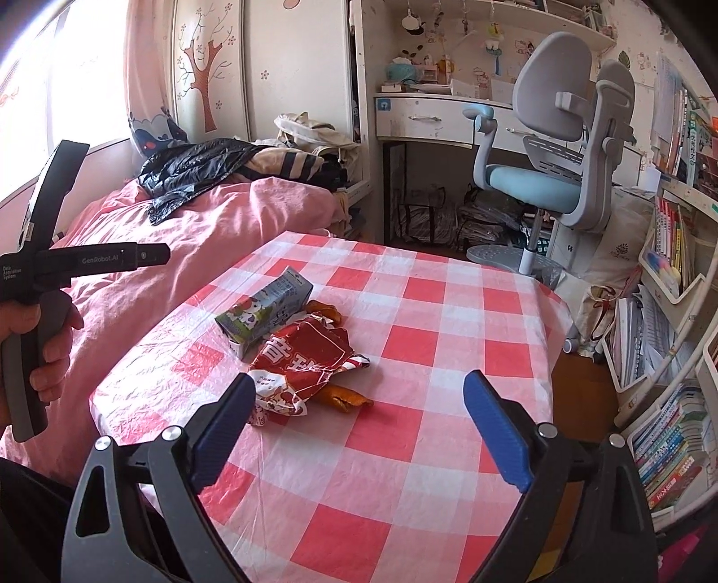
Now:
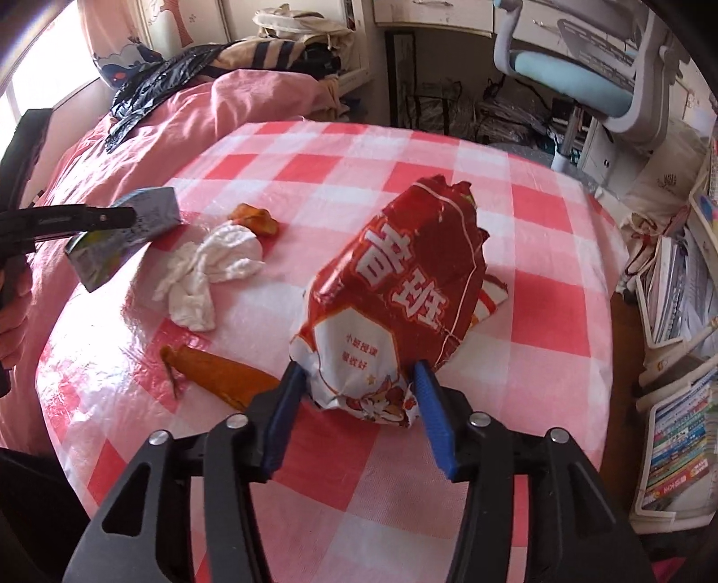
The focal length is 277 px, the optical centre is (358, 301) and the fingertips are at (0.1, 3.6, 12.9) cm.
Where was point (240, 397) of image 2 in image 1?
[353, 403]
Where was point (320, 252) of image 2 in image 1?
[372, 335]
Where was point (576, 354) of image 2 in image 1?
[524, 377]
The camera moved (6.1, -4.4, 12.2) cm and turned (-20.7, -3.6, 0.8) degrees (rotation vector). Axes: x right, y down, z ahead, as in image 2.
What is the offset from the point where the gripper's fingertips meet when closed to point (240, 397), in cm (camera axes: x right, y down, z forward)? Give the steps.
Match in image 1: (353, 403)
Lens distortion: too large to triangulate
Estimated depth ≈ 11.8 cm
Right of the camera ≈ -5.6 cm
Down from the camera ≈ 4.6 cm
Offset = (right, down, depth) - fingertips = (-5.6, 4.6, 11.8) - (0.1, 3.6, 12.9) = (-5.7, 1.0, -1.1) cm
Between the fingers? no
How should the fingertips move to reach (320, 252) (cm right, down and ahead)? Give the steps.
Match in image 1: (372, 335)
Lens distortion: small
Corrected for the turn = (372, 335) rotated by (20.7, 3.6, -0.8) degrees = (390, 233)
Shift in x = 390 - 320 = 70 px
Pixels from centre = 390 - 358 = 32 px
Depth = (focal length · move right - pixels from centre · move ahead) / shift = (277 · 6.1 - 32 · 12.2) / 70 = (1689.7 - 390.4) / 70 = 1299.3 / 70 = 18.6 cm
Right of the camera = (x - centre x) · depth / focal length = (320 - 358) · 18.6 / 277 = -2.6 cm
Down from the camera = (y - centre y) · depth / focal length = (252 - 301) · 18.6 / 277 = -3.3 cm
Offset = (right, down, depth) - fingertips = (-2.6, -3.3, 18.6) - (0.1, 3.6, 12.9) = (-2.7, -6.9, 5.7) cm
Between the fingers? no
